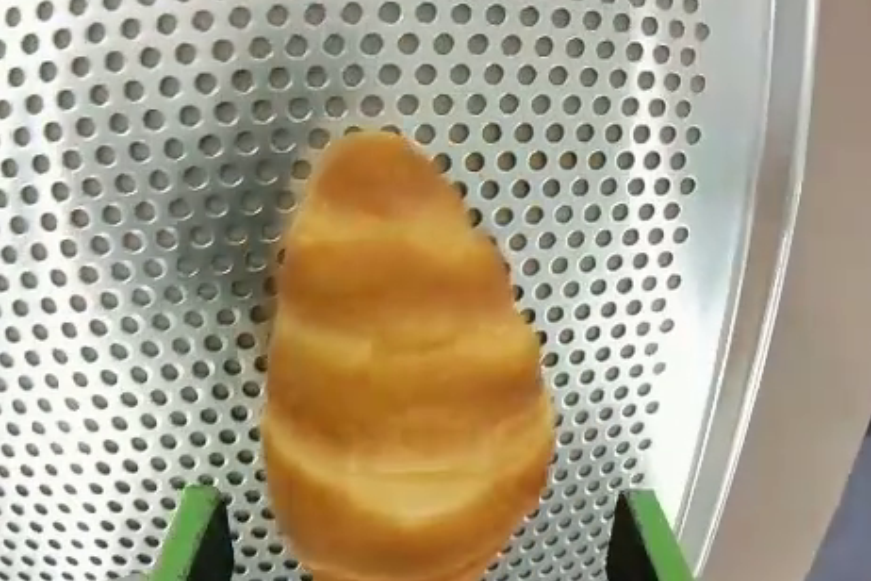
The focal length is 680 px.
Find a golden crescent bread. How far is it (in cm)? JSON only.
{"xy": [404, 393], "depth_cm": 13.1}
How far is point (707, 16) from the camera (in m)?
0.155
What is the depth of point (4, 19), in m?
0.123
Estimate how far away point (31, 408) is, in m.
0.161
